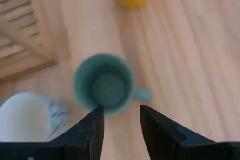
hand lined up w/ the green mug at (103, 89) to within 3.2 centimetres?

Nope.

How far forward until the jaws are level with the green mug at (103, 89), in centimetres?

18.0 centimetres.

